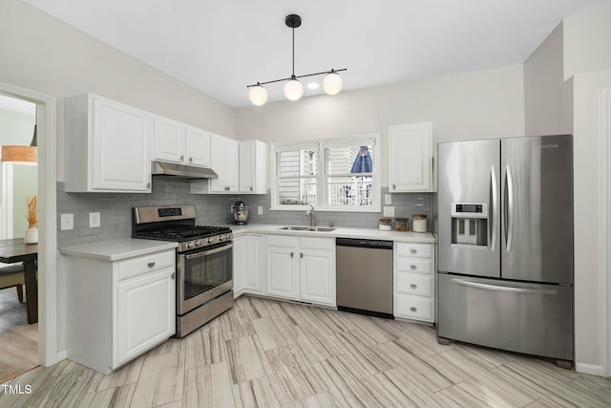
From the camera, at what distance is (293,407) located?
5.70ft

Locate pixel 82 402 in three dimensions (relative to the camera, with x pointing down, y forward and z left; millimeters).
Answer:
(1259, 1763, 1414)

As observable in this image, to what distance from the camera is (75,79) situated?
7.68 feet

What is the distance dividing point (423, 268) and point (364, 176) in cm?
145

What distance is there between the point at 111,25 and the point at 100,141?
3.30 feet

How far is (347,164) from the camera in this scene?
3.86m

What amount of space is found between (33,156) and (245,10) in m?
3.49

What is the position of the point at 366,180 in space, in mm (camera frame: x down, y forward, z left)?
(-323, 3756, -819)

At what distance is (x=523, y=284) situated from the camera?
2.24 metres

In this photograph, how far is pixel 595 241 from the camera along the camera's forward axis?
2.06 metres

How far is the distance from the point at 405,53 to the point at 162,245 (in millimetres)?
2955

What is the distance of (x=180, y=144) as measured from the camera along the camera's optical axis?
2.98 m

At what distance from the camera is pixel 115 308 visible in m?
2.00

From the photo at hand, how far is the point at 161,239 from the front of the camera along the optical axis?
8.57 ft

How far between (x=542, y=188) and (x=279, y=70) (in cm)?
274

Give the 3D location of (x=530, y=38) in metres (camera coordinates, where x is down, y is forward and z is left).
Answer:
(-1.53, 2.57, -2.08)

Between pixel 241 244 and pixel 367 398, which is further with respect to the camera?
pixel 241 244

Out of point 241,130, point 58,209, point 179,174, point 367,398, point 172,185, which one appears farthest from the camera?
point 241,130

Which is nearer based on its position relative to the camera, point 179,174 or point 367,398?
point 367,398

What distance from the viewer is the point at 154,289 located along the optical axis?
7.59ft

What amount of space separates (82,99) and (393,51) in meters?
2.77

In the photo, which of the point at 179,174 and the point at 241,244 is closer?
the point at 179,174

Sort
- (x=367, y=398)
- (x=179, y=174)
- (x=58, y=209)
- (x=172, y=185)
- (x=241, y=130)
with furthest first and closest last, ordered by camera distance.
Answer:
(x=241, y=130) > (x=172, y=185) > (x=179, y=174) > (x=58, y=209) > (x=367, y=398)
